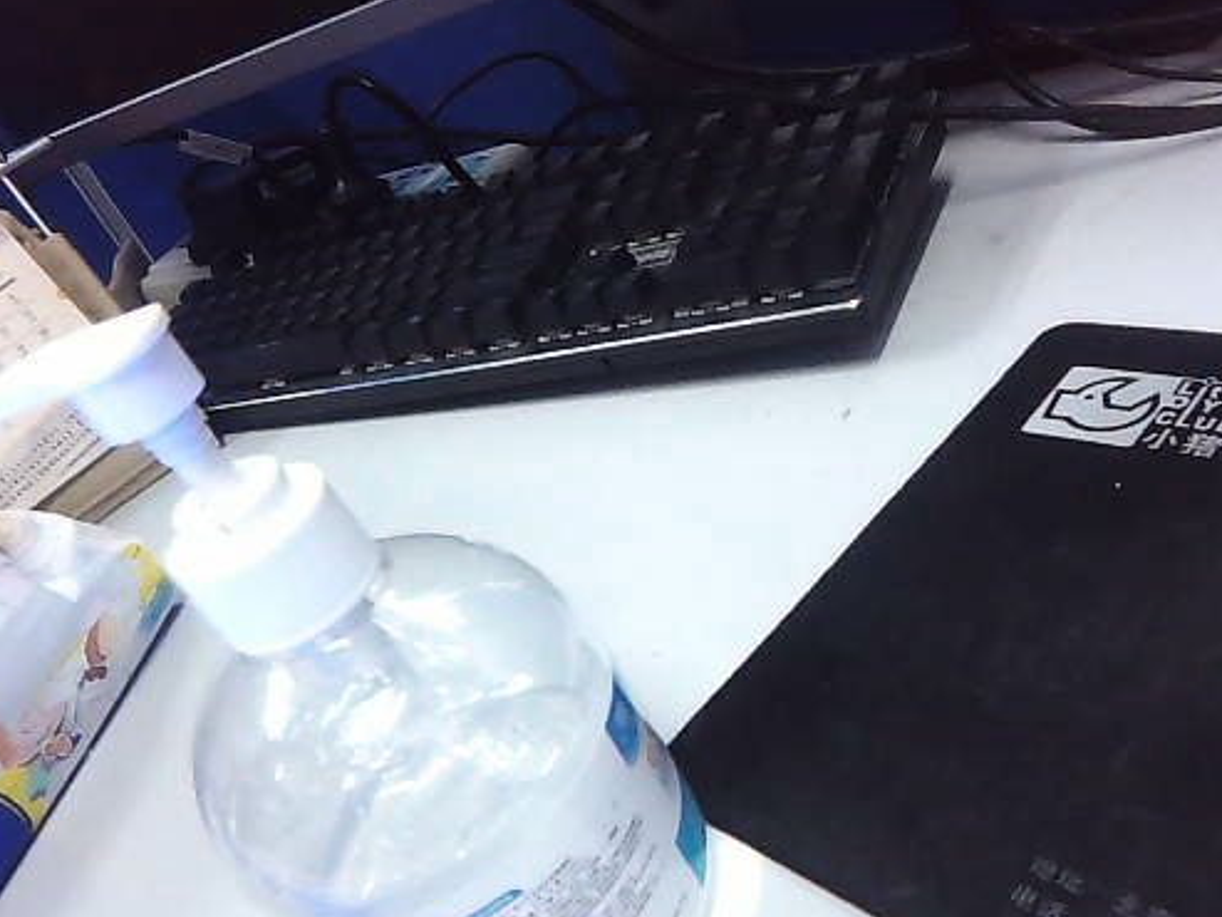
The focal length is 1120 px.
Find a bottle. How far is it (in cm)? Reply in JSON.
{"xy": [437, 789], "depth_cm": 19.5}
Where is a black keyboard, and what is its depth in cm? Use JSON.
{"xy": [734, 234], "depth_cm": 40.9}
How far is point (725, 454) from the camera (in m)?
0.386
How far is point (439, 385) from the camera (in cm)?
47.9
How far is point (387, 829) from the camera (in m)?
0.194
